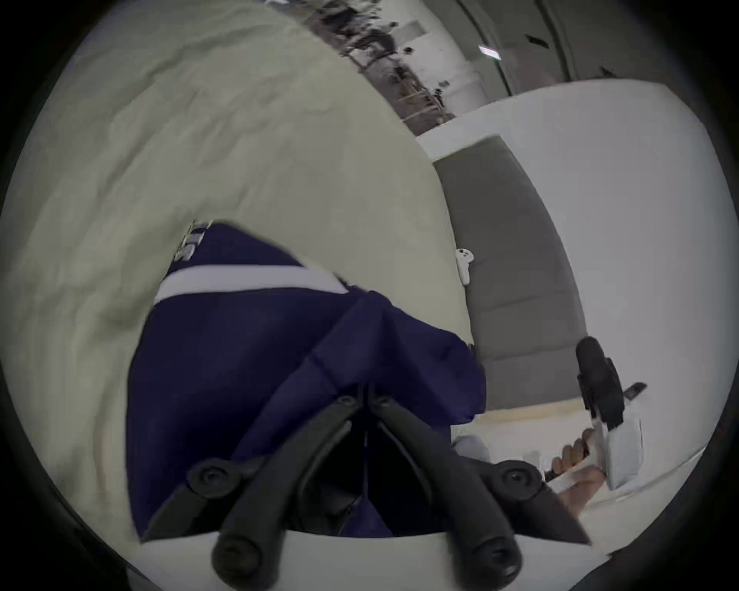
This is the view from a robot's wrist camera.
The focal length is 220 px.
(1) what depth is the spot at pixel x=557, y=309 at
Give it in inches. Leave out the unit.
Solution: 19.7
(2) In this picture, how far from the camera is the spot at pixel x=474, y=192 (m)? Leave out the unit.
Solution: 0.771
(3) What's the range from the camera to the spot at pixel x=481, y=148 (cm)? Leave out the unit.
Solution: 78.7
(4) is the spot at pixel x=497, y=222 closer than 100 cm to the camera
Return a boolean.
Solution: True
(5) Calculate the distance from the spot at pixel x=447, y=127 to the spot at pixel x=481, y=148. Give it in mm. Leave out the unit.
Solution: 500
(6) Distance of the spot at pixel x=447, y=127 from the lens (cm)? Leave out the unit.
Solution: 108.6
